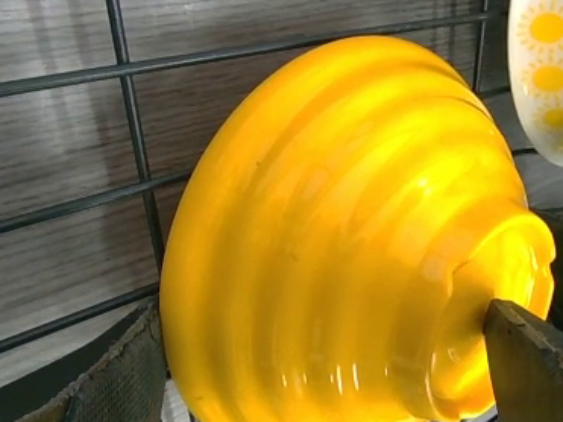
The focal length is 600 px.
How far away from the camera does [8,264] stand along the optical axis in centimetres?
15.2

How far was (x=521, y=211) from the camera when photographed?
133 mm

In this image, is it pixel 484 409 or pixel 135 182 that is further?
pixel 135 182

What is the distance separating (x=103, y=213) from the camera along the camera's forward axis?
0.161 meters

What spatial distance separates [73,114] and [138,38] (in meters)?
0.024

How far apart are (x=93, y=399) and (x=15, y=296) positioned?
72mm

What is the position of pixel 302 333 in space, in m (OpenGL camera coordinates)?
(0.005, -0.026, -0.127)

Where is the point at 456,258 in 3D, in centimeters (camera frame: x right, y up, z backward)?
(3.7, -1.0, -12.1)

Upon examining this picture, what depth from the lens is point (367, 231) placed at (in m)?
0.123

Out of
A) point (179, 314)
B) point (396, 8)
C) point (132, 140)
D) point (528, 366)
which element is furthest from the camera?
point (396, 8)

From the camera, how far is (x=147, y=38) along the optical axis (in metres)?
0.155

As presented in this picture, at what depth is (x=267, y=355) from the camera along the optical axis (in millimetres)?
129

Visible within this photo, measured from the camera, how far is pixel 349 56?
0.142 meters

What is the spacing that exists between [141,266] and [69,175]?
33 millimetres

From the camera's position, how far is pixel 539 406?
0.333 ft

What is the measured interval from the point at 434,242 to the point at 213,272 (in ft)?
0.157

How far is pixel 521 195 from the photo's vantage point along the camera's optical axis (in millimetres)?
147

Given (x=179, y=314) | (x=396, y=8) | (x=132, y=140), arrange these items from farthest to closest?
(x=396, y=8), (x=132, y=140), (x=179, y=314)

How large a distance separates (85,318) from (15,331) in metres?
0.017

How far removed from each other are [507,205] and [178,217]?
75mm

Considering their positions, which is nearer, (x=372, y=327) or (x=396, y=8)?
(x=372, y=327)

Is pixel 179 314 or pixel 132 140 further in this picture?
pixel 132 140

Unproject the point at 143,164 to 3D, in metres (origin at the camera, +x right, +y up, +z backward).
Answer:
(-0.036, 0.012, -0.162)
